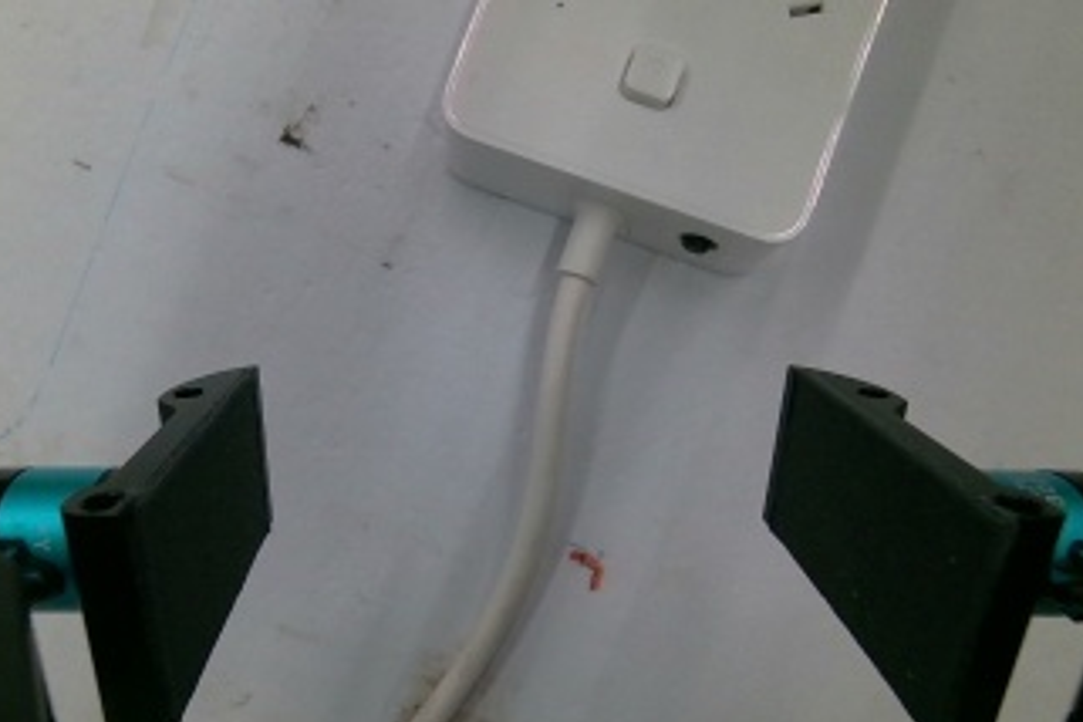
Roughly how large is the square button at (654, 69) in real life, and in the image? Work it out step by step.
Physical size ≈ 1.3 cm
Edge pixels: (644, 102), (662, 47)
Size in the image = √((662 − 644)² + (102 − 47)²) = 58 px
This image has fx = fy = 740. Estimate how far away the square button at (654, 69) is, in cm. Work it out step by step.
Distance = focal length × physical size / size in the image = 740 × 1.3 / 58 = 16.6 cm
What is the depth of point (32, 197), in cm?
19.8
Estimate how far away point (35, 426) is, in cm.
19.4
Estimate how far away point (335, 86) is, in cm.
19.5
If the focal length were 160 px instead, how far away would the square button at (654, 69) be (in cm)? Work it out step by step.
Distance = focal length × physical size / size in the image = 160 × 1.3 / 58 = 3.6 cm
